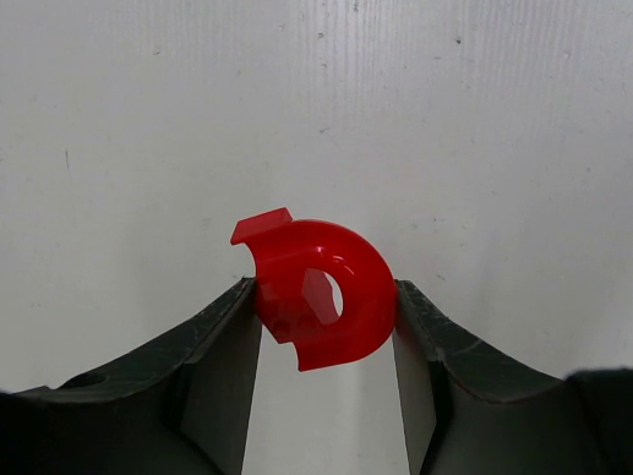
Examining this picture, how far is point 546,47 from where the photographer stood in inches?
7.84

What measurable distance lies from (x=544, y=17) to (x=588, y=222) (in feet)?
0.302

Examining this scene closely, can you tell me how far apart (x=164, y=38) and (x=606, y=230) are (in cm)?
23.1

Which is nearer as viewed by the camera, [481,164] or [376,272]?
[376,272]

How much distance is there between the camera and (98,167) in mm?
269

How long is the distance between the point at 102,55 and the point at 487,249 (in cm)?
21.8

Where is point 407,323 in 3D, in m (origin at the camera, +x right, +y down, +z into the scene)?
(0.021, 0.020, 0.111)

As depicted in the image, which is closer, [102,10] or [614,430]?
[614,430]

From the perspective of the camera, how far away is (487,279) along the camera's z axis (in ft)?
0.755

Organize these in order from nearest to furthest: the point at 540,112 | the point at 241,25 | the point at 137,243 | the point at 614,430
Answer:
the point at 614,430 → the point at 540,112 → the point at 241,25 → the point at 137,243

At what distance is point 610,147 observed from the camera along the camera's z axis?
0.663 ft

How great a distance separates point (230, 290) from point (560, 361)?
180 mm

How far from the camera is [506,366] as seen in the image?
0.078m

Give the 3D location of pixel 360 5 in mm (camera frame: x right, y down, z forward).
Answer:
(20, -105, 214)

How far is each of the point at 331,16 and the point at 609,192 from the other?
14.9 cm

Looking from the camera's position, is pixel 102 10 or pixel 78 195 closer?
pixel 102 10

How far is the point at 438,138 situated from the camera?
22.0 cm

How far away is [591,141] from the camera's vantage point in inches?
8.01

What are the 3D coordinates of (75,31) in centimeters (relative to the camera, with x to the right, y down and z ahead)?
(-12.4, -10.6, 25.2)

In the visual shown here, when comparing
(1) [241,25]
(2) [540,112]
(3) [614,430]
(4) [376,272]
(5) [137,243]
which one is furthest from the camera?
(5) [137,243]

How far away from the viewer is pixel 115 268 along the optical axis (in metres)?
0.283

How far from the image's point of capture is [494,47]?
8.05 inches

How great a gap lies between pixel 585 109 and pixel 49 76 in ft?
0.881
